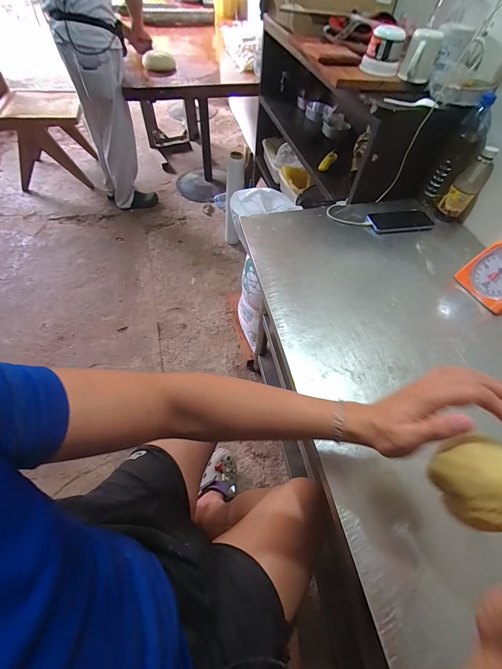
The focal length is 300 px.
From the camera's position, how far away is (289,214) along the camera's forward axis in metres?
0.802

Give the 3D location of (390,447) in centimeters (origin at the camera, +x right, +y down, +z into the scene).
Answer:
(15.1, 12.3, 32.7)

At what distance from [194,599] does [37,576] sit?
348 millimetres

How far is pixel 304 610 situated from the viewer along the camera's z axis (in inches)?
37.06

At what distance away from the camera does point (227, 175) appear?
2141 mm

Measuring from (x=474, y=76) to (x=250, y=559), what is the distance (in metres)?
1.163

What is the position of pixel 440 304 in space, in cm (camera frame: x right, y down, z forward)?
(41.3, -6.5, 65.6)

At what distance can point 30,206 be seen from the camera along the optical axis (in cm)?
190.4

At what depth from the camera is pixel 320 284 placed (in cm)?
66.7

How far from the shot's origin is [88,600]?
263mm

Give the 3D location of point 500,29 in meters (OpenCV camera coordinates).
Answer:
(0.539, -0.658, 0.648)

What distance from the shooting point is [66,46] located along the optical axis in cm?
118.3

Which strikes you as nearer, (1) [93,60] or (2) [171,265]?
(1) [93,60]

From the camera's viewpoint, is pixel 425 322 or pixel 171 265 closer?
pixel 425 322

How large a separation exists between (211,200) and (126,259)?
0.790 metres

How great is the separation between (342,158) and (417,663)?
4.714ft

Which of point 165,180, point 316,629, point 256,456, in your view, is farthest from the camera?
point 165,180

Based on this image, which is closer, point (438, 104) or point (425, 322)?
point (425, 322)

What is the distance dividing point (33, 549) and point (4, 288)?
1.762 meters

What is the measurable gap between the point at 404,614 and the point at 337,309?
0.478 metres

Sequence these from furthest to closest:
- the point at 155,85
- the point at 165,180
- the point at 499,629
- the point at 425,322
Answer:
1. the point at 165,180
2. the point at 155,85
3. the point at 425,322
4. the point at 499,629

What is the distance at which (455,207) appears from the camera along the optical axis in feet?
2.543

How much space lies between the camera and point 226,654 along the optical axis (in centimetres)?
43.2
